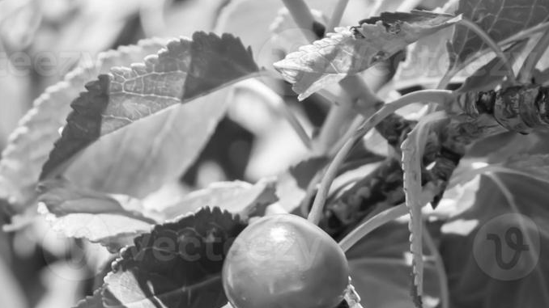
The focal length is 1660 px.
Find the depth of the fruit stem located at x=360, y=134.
27.6 cm
